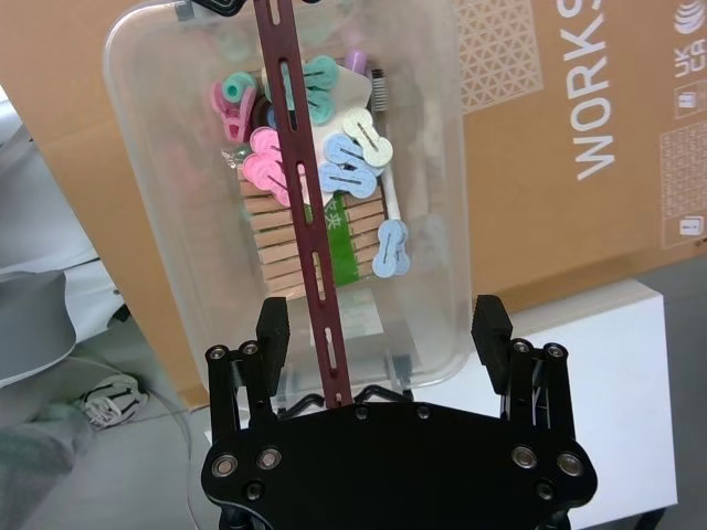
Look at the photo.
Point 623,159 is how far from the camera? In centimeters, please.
42.3
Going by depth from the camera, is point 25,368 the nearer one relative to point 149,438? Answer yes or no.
Yes.
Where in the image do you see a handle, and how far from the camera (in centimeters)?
304,198, 25.2 cm
